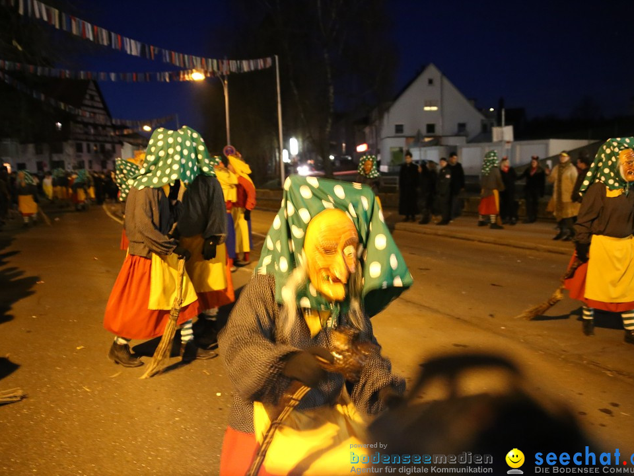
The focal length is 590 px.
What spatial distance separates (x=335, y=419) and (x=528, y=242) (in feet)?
37.1

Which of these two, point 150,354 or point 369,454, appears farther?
point 150,354

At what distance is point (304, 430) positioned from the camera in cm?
217

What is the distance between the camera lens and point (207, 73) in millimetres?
25421

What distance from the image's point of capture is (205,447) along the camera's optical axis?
389 centimetres

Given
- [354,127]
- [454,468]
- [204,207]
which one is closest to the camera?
[454,468]

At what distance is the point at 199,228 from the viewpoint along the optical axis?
5.55 m

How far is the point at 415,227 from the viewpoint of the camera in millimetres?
16291

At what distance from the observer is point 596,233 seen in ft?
19.2

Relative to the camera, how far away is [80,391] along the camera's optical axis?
4847mm

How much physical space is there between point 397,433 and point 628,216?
331 cm

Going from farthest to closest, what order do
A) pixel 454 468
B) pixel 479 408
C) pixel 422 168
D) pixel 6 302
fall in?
pixel 422 168 → pixel 6 302 → pixel 479 408 → pixel 454 468

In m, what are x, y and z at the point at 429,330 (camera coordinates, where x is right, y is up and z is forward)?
(1.24, -1.02, 6.52)

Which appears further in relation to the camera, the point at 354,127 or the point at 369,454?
the point at 354,127

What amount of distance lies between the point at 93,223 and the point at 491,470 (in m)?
18.3

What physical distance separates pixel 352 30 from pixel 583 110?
193 ft

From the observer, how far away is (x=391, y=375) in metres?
2.32

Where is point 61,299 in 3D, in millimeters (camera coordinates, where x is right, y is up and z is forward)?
(-3602, -871, 8242)

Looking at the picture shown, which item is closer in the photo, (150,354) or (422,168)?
(150,354)

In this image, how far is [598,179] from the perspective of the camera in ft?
19.2

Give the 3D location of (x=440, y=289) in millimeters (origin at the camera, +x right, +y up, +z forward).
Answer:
(1803, -756, 8649)

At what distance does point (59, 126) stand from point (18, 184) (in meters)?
34.0

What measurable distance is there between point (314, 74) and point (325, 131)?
340cm
